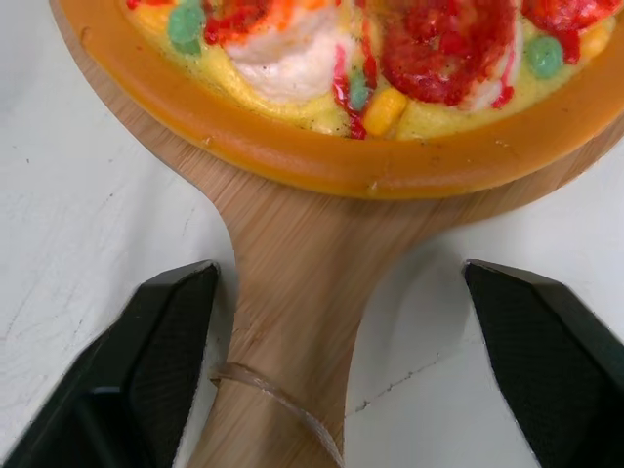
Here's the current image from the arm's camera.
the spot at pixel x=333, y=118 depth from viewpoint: 3.7 in
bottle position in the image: Not in this picture
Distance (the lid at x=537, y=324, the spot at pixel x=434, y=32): Not in view
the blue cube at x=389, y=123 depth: Not in the image
